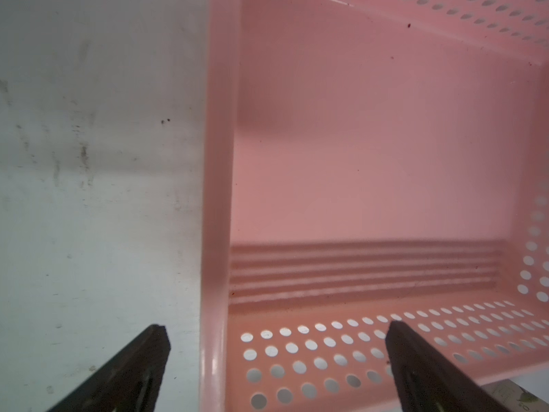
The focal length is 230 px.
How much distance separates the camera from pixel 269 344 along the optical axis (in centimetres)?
16.5

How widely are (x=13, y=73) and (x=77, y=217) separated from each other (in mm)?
83

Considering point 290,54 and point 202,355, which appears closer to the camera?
point 202,355

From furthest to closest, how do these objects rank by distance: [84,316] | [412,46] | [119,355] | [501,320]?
[501,320] → [412,46] → [84,316] → [119,355]

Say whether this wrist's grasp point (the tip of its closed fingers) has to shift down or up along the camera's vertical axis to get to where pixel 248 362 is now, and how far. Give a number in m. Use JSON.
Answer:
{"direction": "down", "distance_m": 0.044}

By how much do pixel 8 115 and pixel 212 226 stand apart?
5.76 inches

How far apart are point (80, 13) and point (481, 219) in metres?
0.37

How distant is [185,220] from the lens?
16.9 cm

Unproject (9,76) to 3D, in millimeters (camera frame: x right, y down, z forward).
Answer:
(-151, -69, 133)

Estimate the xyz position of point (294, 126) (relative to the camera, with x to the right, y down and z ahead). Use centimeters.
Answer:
(1.5, -5.7, 17.6)

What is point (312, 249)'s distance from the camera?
0.20 metres

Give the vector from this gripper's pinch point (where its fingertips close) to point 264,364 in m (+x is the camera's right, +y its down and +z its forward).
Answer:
(-0.008, 0.045, 0.053)

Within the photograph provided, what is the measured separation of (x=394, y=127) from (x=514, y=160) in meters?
0.16

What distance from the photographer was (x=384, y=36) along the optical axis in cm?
18.3

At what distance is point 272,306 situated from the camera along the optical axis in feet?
0.64

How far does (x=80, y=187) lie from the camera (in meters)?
0.15

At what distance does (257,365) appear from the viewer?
14.7cm

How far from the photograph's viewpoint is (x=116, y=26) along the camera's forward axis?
14.2 cm

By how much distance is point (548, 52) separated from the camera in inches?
8.15

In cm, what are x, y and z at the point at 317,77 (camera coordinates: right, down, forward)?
(3.3, -9.2, 17.5)

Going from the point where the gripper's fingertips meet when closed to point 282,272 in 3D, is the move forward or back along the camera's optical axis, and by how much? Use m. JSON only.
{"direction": "forward", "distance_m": 0.096}

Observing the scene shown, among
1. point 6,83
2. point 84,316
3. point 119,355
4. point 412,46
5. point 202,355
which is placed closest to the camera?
point 119,355

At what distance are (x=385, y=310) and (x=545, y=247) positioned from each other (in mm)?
180

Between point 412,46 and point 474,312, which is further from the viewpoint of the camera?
point 474,312

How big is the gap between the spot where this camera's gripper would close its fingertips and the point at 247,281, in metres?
0.09

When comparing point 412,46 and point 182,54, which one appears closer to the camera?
point 182,54
